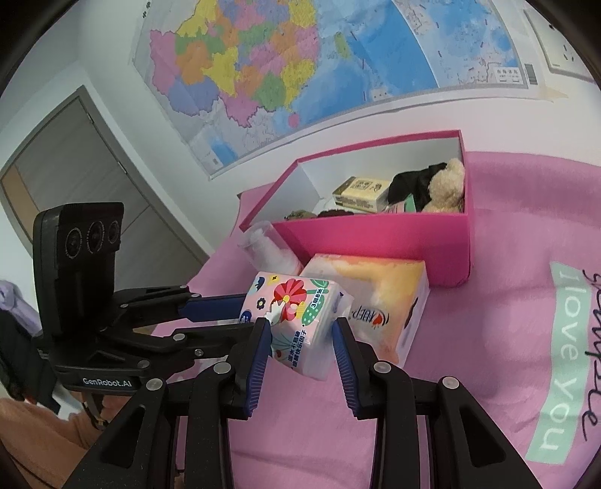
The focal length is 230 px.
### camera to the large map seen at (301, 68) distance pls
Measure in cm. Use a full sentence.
Seen from the camera, the large map seen at (301, 68) lies at a depth of 27.7 centimetres.

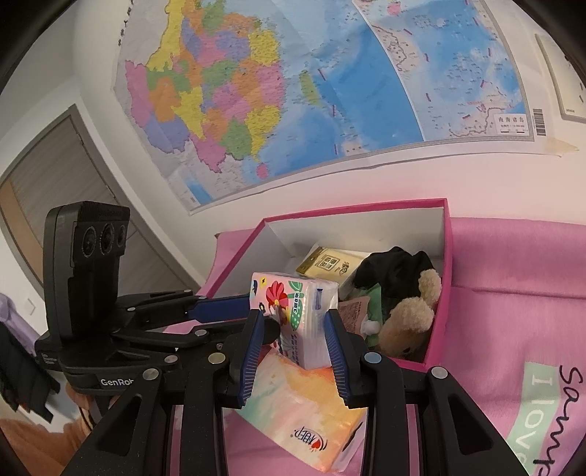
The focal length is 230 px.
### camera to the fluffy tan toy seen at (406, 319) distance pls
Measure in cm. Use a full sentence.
Seen from the camera, the fluffy tan toy seen at (406, 319) lies at a depth of 12.6 centimetres.

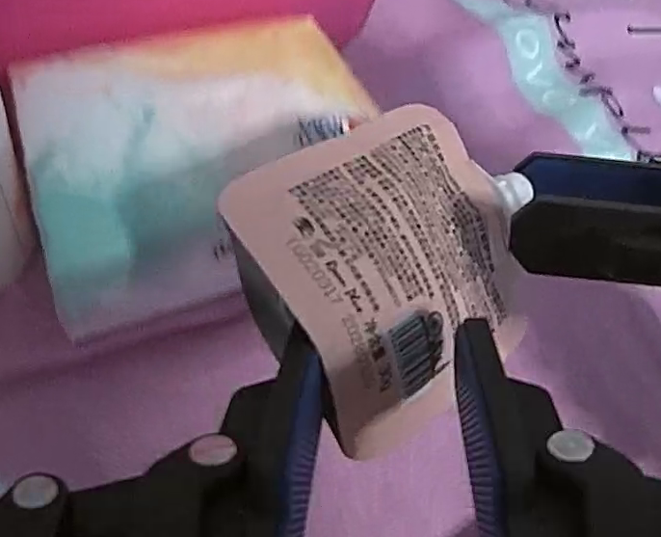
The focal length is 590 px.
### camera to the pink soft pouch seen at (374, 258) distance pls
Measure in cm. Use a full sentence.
Seen from the camera, the pink soft pouch seen at (374, 258) lies at a depth of 12.5 centimetres.

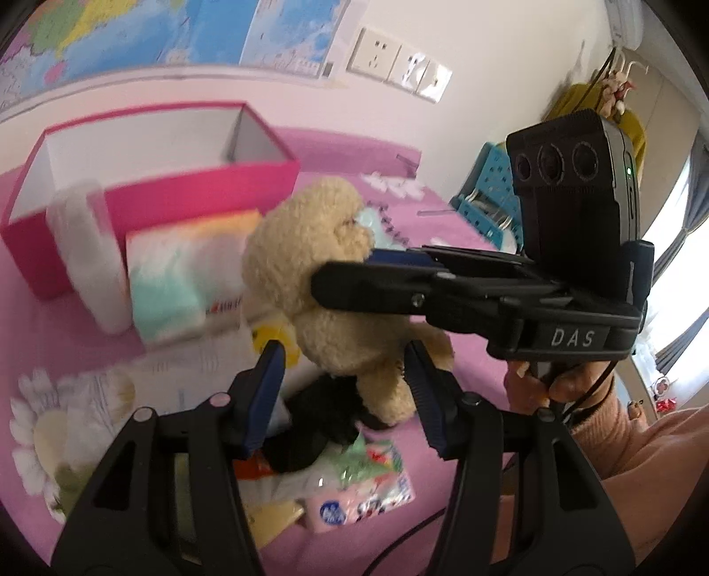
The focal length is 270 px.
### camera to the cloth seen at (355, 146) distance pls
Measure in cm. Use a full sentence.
Seen from the camera, the cloth seen at (355, 146) lies at a depth of 47.6 centimetres.

